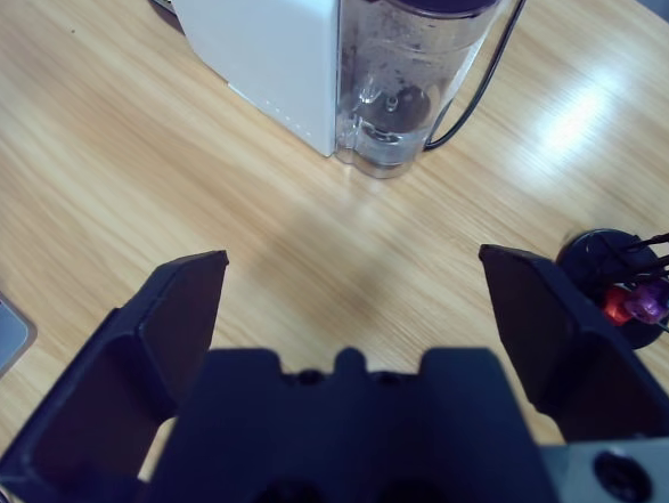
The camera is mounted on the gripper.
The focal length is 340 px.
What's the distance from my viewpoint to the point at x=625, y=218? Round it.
32 cm, roughly.

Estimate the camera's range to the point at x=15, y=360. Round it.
It's about 27 cm away.

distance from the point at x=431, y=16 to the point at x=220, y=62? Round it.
23 cm

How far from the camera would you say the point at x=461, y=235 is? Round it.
Estimated at 31 cm.

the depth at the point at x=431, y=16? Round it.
16 cm, roughly.

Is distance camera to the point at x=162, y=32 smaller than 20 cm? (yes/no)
No.

